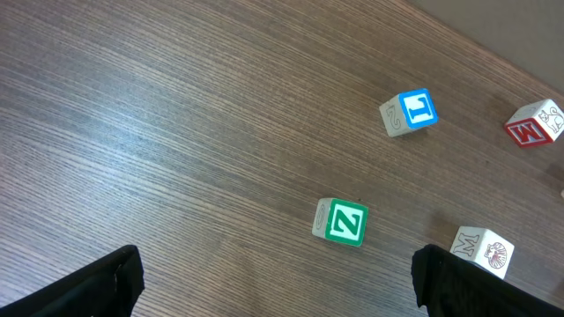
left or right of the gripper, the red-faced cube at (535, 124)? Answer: right
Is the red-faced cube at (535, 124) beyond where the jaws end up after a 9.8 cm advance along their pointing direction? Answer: yes
